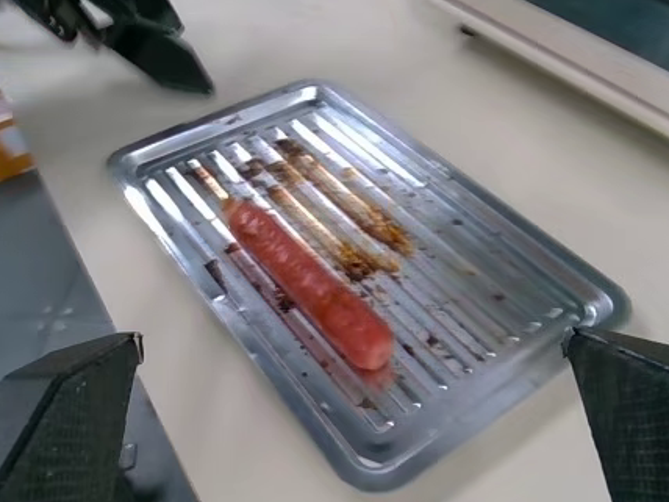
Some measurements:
Jaw opening for the red-orange sausage at column 346, row 319, in inches? Tell me briefly. It's about 0.8 inches across.
Give me the range from the camera to the metal sausage tray at column 479, row 296. Report lengths in inches. Tell me briefly. The depth is 10.8 inches.
